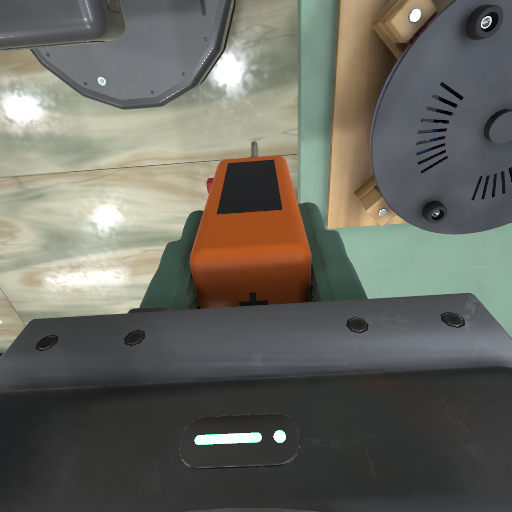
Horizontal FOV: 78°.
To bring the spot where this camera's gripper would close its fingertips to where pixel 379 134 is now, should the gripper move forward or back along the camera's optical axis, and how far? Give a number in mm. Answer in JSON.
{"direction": "forward", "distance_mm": 128}

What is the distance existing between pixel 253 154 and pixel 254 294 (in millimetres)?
169

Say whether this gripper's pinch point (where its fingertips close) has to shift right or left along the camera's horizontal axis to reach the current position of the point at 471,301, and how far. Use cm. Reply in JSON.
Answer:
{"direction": "right", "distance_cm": 5.1}

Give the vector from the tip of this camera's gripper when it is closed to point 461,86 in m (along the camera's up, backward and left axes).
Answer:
(0.127, -0.106, -0.175)

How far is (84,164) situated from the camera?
3.972 feet

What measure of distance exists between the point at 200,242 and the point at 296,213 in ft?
0.13

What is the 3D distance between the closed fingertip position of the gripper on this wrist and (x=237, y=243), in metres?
0.06

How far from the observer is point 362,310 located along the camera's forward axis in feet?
0.24

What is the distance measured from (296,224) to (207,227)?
0.03 meters

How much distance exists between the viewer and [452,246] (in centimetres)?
45.5

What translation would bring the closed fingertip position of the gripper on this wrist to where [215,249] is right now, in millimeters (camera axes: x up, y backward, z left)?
(-14, 58, 12)

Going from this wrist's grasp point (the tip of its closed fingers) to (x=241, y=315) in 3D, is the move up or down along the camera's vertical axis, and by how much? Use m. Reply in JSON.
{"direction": "down", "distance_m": 0.031}

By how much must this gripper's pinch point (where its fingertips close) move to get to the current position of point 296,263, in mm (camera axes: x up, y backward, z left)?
(-19, 60, -14)

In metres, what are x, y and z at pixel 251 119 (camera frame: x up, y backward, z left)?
(0.483, -1.125, 0.016)

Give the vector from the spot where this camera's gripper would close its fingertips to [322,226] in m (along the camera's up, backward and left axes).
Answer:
(-0.004, 0.027, -0.029)

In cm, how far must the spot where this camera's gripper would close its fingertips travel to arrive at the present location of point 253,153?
11.2

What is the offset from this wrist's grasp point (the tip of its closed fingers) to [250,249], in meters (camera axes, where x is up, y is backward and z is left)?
(-0.014, 0.059, 0.001)

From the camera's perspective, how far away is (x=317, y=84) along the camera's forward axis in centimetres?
33.9

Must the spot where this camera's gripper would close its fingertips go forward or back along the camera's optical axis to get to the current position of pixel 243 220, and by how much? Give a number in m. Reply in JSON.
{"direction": "back", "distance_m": 0.043}

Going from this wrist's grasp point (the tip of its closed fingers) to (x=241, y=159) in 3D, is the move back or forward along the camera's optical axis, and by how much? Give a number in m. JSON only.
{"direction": "forward", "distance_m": 0.021}
